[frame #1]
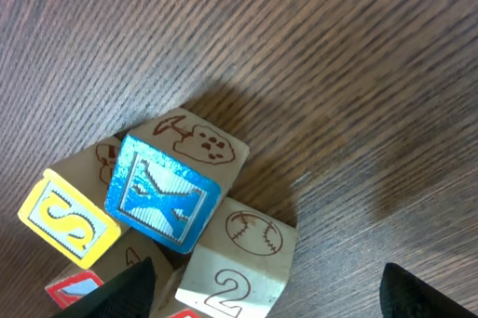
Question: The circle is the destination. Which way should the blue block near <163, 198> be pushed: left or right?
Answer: Right.

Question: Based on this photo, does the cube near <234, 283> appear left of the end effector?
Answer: Yes.

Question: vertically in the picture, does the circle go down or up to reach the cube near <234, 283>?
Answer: Down.

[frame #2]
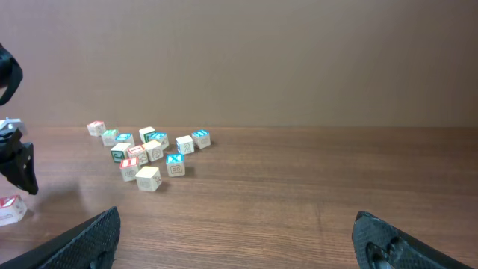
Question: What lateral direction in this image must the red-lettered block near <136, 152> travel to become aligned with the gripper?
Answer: Right.

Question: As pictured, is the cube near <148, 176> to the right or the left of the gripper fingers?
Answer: Left.

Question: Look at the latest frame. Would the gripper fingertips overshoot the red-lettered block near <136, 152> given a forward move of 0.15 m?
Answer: No.

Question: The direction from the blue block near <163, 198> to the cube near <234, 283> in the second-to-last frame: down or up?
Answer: Down.

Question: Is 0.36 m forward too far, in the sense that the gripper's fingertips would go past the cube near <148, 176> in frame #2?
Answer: Yes.

